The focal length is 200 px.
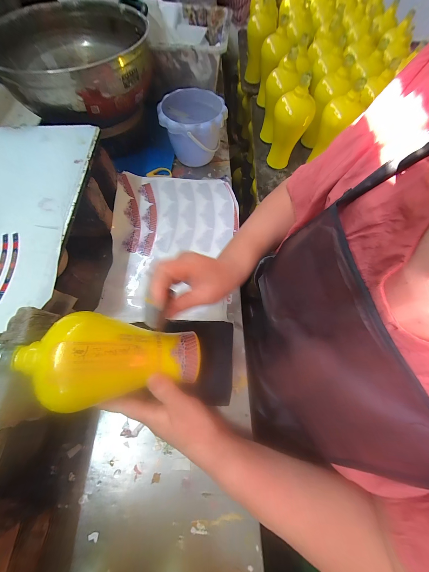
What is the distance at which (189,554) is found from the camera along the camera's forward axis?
0.841ft

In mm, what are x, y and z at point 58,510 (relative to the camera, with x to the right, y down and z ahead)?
(-215, 309, 266)

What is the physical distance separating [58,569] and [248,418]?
0.30 metres

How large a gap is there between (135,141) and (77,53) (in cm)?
20.4

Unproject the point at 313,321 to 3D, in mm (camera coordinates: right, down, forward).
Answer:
(111, 41, 226)

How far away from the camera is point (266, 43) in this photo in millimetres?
685

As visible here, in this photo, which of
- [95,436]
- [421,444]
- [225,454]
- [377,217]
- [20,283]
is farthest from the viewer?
[95,436]

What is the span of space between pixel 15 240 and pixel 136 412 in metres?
0.30

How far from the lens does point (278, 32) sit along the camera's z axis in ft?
2.20

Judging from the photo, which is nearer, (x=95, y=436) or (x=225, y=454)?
(x=225, y=454)

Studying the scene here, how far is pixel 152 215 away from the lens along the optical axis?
1.542 feet

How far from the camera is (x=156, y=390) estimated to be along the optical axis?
8.77 inches

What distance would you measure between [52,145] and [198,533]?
2.131 ft

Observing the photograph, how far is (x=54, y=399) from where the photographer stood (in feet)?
0.62

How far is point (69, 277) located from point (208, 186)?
38.6cm

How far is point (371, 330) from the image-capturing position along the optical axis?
163 mm

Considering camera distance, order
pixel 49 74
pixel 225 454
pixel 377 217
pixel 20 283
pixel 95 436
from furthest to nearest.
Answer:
pixel 49 74, pixel 95 436, pixel 20 283, pixel 225 454, pixel 377 217

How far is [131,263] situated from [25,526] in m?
0.39

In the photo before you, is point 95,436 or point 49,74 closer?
point 95,436

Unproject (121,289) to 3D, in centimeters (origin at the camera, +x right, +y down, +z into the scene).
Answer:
(-18.6, 0.8, 39.2)

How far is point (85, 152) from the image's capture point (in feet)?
1.14

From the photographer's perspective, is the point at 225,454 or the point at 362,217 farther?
the point at 225,454

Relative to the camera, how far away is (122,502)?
272mm
